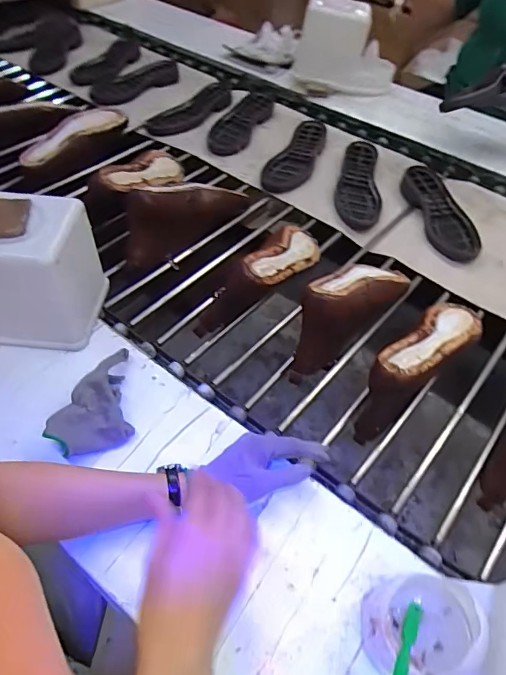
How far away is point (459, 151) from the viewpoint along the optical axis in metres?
1.087

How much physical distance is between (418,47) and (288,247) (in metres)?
1.818

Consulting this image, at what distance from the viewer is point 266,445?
52.0 cm

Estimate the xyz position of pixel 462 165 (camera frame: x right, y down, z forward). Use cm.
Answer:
(47.1, -38.8, 106.5)

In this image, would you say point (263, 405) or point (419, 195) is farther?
point (419, 195)

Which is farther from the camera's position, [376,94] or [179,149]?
[376,94]

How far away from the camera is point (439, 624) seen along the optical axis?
1.439 ft

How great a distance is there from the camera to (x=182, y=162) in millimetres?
1029

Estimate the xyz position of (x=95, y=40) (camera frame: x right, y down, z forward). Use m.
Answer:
(-0.493, -0.930, 1.480)

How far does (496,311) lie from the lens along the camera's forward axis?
0.804 m

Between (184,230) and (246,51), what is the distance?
2.760 feet

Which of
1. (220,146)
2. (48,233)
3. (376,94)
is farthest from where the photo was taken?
(376,94)

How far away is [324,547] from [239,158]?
33.11 inches

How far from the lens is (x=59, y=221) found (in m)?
0.593

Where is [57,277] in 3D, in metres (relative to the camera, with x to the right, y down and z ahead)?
(-0.248, -0.077, 0.602)

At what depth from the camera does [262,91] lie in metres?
1.239

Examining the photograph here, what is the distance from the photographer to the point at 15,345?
2.147ft

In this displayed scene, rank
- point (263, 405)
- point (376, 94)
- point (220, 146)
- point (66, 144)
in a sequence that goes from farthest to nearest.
point (376, 94) → point (220, 146) → point (66, 144) → point (263, 405)

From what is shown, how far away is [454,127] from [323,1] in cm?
41.9

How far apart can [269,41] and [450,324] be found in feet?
3.398

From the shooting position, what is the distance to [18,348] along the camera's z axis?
0.656 meters

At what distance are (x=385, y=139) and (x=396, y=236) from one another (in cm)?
35.7
